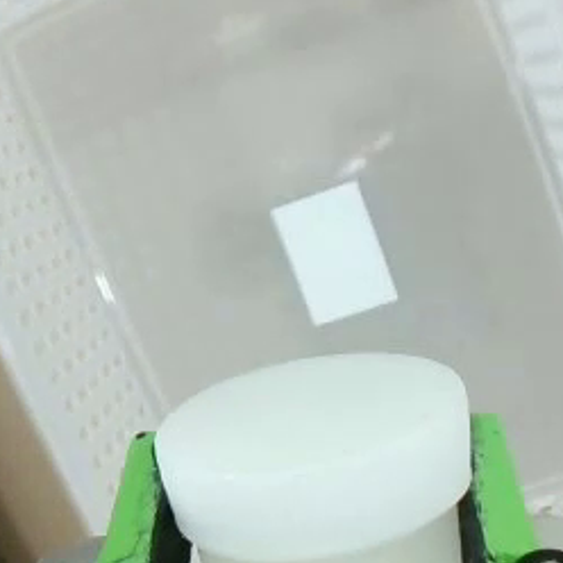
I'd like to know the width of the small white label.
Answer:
about 0.036 m
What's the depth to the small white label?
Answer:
about 0.322 m
